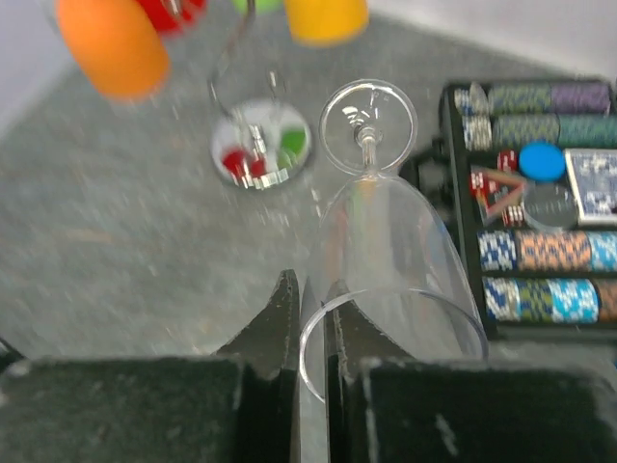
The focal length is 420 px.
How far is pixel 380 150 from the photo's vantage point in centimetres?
30.1

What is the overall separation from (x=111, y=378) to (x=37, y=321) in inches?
23.01

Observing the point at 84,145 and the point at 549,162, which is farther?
the point at 84,145

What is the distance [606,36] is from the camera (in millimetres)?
555

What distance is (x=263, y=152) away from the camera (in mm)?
566

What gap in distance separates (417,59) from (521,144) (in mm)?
237

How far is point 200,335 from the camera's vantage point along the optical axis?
0.485 meters

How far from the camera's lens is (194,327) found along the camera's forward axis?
0.489 m

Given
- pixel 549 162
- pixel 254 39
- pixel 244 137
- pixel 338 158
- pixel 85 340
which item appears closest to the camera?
pixel 338 158

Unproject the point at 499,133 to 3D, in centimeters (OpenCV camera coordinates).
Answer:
(22.7, -11.6, 48.7)

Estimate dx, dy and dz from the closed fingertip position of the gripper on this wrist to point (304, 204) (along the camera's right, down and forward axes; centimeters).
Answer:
(-0.8, -5.2, 39.5)

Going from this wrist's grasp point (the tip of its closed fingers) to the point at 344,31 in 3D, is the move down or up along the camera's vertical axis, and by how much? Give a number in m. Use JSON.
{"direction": "up", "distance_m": 0.213}

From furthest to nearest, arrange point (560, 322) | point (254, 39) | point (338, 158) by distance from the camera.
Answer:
point (254, 39) > point (560, 322) > point (338, 158)

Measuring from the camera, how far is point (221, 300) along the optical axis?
1.643ft

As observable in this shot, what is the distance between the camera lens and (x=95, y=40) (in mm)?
361

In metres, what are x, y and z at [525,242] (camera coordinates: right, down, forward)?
(0.222, 0.011, 0.418)

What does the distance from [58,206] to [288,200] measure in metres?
0.325

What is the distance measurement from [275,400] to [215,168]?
564 mm

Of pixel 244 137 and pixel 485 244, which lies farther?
pixel 244 137

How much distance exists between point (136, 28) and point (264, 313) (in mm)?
371

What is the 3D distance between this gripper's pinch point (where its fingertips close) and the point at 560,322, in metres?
0.350

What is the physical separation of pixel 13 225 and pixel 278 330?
63.4 cm

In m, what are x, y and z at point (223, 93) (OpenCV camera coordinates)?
(-0.131, -0.214, 0.648)

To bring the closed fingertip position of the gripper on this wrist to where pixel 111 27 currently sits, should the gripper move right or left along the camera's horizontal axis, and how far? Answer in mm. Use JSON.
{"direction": "left", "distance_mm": 171}

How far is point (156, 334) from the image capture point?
0.492 meters

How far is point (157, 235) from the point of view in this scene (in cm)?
54.9

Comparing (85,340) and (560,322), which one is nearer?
(560,322)
